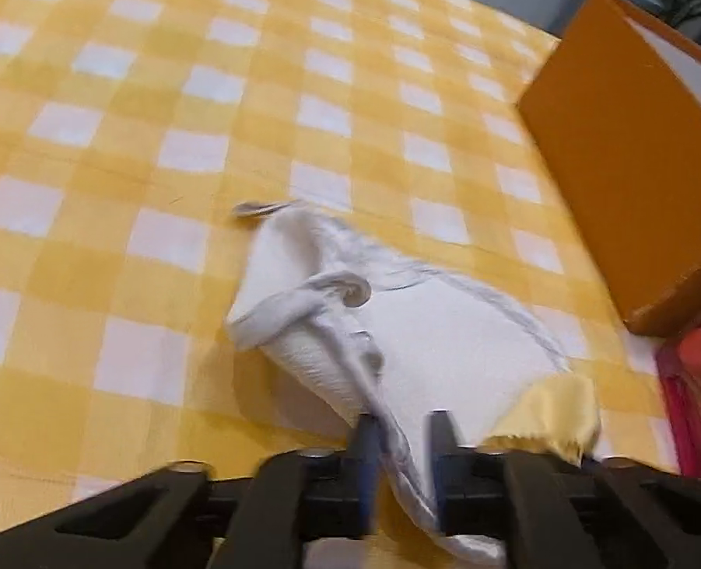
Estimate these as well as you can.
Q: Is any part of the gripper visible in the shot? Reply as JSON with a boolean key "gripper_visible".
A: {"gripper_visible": true}
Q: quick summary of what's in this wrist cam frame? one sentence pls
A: A crumpled white cloth with grey edging and a yellow patch lies on a checked tablecloth, with black gripper jaws in the foreground and an orange box at the right.
Q: Out of point (208,258) and the yellow checked tablecloth at pixel (98,81), which is closer in? Answer in a sentence.
A: For point (208,258) versus the yellow checked tablecloth at pixel (98,81), closer to the camera is point (208,258).
Q: how far is the yellow checked tablecloth at pixel (98,81) from the open orange box at pixel (635,174) in real life
Answer in m. Roughly is fine. Answer in a sentence.
A: Measured in 3D, the distance from the open orange box at pixel (635,174) to the yellow checked tablecloth at pixel (98,81) is 0.30 meters.
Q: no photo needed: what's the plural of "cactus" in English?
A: The plural of "cactus" is "cacti", though "cactuses" is also accepted.
Q: what's the real distance the point at pixel (553,411) to point (281,448)
Answer in m. Roughly is fine. Answer in a sentence.
A: Going straight from the point at pixel (553,411) to point (281,448) covers 0.10 meters.
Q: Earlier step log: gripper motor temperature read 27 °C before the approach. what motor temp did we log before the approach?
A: The gripper motor temperature was logged at 27 °C.
